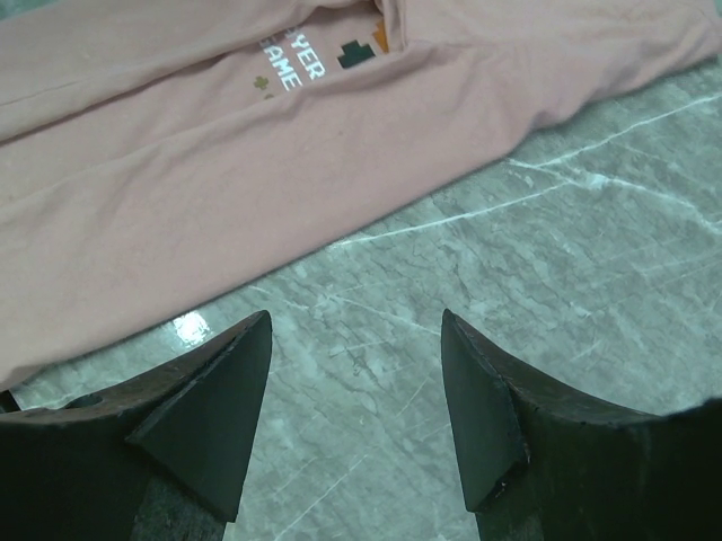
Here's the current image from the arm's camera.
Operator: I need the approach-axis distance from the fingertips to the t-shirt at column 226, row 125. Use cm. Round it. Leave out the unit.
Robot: 21
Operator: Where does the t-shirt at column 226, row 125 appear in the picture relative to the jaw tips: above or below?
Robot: above
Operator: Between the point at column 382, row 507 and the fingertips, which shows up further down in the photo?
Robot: the point at column 382, row 507
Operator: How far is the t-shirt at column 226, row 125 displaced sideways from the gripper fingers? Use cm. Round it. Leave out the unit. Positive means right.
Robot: -10
